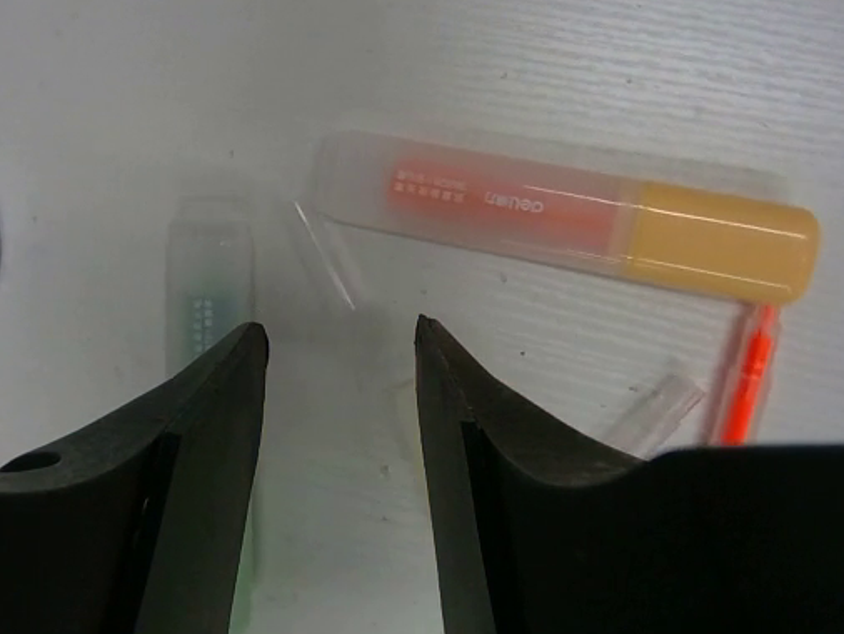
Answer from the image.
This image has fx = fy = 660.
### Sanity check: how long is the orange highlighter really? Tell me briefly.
Best guess, 122 millimeters.

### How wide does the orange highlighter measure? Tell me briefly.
Approximately 24 millimeters.

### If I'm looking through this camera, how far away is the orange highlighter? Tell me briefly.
It's about 155 millimeters away.

